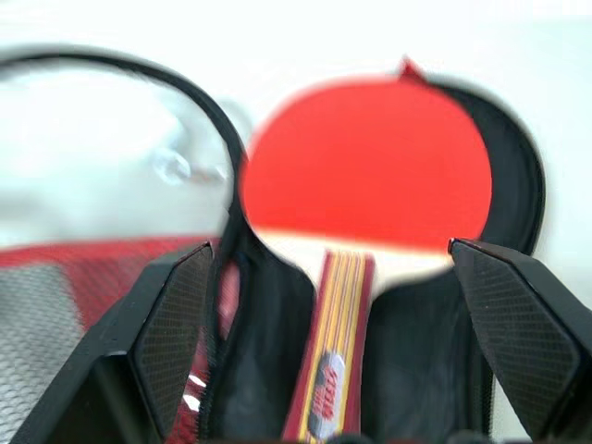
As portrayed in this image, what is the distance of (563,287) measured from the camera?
70 millimetres

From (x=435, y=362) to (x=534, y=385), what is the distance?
12.2 cm

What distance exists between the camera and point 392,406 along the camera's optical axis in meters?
0.172

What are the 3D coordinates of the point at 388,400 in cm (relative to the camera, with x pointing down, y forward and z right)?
(8.6, 17.3, 4.7)

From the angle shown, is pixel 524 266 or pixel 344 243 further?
pixel 344 243

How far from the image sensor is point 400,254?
7.52 inches

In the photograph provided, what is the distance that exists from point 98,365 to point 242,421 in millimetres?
137

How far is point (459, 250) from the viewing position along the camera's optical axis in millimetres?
102

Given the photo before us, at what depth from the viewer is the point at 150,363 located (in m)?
0.064

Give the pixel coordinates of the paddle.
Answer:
(370, 166)

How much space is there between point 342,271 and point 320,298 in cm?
1.8

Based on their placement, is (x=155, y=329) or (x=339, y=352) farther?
(x=339, y=352)

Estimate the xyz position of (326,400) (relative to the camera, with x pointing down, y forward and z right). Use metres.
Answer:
(0.076, 0.155, 0.015)

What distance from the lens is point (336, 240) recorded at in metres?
0.201

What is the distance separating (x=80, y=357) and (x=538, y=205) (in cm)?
23.8

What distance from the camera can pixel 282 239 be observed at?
206 mm

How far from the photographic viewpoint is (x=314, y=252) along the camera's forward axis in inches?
7.91
